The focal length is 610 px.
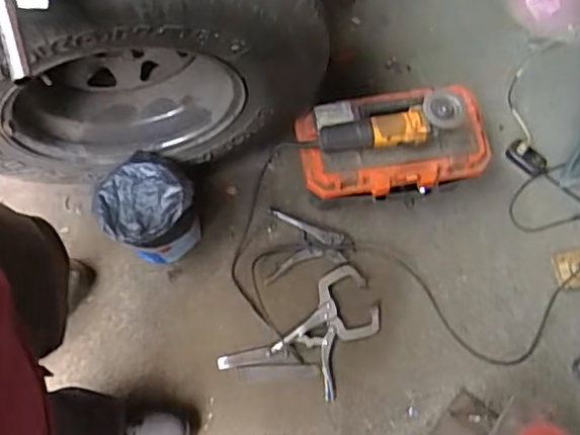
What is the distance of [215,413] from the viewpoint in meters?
1.272

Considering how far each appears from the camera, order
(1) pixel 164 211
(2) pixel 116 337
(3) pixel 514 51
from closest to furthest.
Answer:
1. (1) pixel 164 211
2. (2) pixel 116 337
3. (3) pixel 514 51

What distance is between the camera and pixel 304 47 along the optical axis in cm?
101.0

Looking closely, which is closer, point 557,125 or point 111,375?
point 111,375

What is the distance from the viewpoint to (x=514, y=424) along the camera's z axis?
1.062 m

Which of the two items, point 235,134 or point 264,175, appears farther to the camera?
point 264,175

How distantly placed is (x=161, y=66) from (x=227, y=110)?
0.178 metres

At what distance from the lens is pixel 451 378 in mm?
1306

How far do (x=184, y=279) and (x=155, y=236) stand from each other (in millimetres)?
184

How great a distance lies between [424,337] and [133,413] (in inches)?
24.60

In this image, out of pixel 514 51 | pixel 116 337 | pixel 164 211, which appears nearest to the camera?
pixel 164 211

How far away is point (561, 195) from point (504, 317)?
0.329 m

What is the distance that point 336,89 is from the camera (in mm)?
1571

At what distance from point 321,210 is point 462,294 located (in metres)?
0.369

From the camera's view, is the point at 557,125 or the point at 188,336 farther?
the point at 557,125

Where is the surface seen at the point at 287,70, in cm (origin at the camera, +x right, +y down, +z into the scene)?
(-0.3, -25.4, 105.2)

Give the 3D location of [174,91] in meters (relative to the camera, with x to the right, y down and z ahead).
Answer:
(-0.238, -0.260, 1.256)

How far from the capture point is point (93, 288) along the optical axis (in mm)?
1332

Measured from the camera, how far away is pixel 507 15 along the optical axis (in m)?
1.475

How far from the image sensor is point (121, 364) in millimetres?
1292

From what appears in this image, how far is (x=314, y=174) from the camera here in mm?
1240

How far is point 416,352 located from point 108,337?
2.182 ft

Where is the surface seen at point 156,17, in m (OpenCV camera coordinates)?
(-0.179, -0.268, 0.818)
